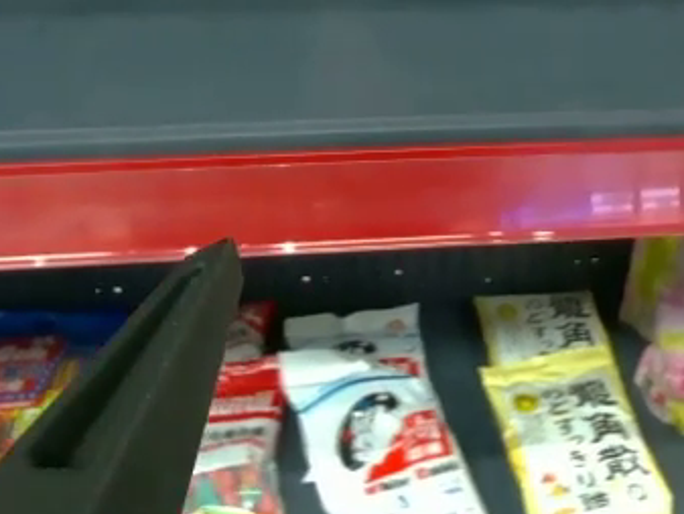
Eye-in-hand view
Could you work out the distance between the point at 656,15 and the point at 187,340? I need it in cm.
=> 29.4
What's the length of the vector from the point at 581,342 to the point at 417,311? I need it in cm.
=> 16.3
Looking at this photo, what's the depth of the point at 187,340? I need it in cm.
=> 10.8
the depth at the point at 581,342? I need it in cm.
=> 60.0
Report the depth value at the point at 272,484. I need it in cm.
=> 54.1
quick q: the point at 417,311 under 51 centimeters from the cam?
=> Nope
